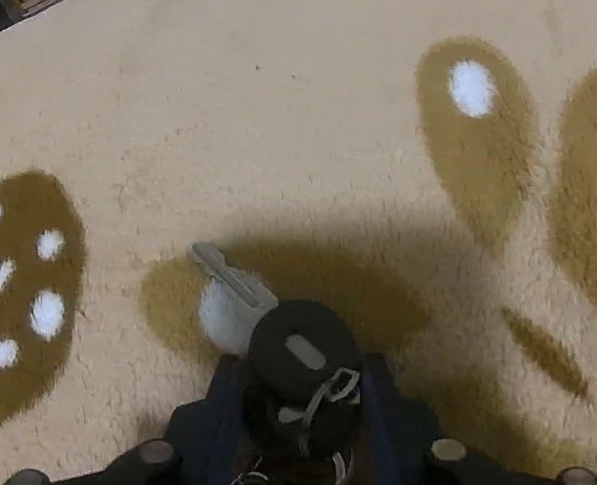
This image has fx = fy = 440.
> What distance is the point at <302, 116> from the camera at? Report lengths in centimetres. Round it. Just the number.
17
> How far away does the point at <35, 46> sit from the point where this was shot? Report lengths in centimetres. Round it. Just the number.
26
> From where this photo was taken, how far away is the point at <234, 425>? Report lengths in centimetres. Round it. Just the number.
9
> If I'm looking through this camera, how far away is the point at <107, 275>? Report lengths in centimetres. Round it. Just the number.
15
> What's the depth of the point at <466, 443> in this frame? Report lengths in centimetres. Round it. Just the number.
11
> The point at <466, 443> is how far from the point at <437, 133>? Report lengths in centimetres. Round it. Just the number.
11
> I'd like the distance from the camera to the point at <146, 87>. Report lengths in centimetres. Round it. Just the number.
20
